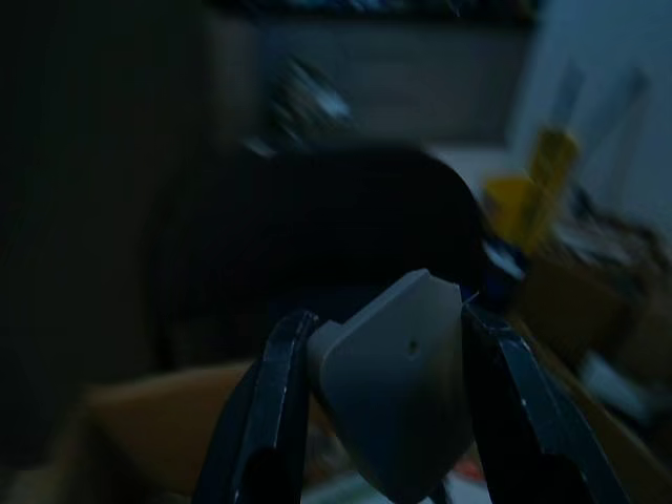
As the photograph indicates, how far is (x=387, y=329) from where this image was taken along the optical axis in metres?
0.092

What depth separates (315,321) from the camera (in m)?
0.102

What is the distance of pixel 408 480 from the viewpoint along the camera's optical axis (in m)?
0.100

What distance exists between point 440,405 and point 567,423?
0.115ft

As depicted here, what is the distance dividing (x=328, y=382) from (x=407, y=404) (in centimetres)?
2.0

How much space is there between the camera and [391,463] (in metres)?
0.094

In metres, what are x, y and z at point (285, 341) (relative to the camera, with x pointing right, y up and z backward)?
(-0.011, -0.019, -0.088)

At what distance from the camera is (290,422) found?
75 mm

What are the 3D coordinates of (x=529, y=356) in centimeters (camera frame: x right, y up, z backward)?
(3.5, -2.0, -8.0)

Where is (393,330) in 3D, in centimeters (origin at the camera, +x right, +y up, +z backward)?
(1.2, -1.7, -9.3)

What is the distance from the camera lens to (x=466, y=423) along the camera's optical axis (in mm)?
107

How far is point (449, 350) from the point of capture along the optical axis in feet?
0.320

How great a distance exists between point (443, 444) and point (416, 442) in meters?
0.013

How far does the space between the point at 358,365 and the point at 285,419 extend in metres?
0.022

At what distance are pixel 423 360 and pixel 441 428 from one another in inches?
0.82

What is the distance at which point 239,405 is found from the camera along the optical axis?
0.074 m

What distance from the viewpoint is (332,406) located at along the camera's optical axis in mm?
89
